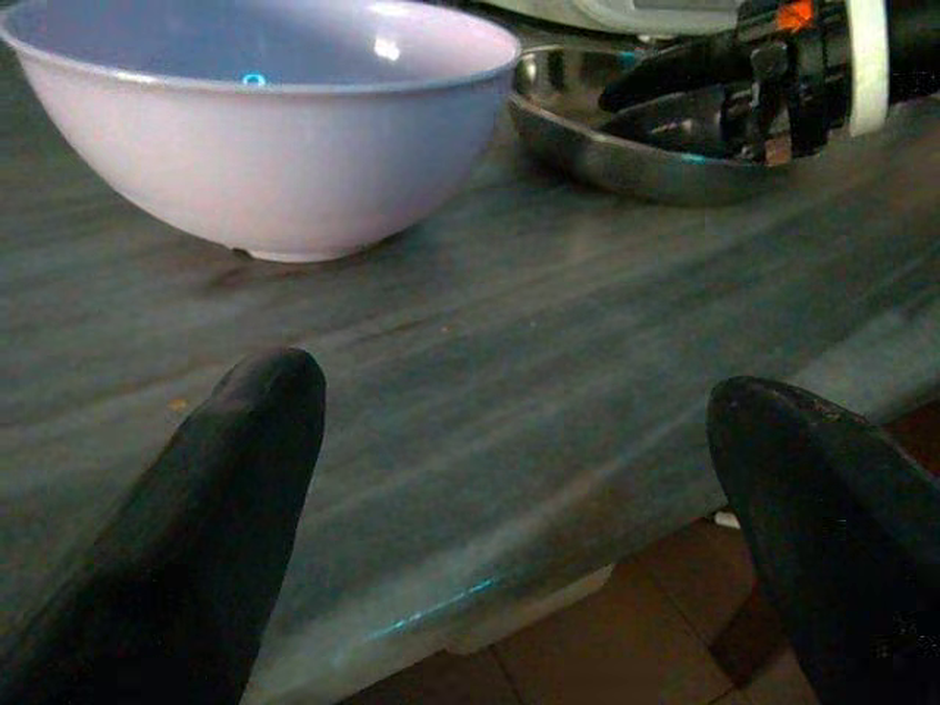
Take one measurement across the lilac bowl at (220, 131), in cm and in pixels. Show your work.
Real span ~ 12.5 cm
Endpoints: (59, 131), (492, 131)
Span in pixels = 492 - 59 = 433 px
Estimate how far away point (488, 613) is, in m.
0.129
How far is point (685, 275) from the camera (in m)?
0.234
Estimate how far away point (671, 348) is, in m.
0.200
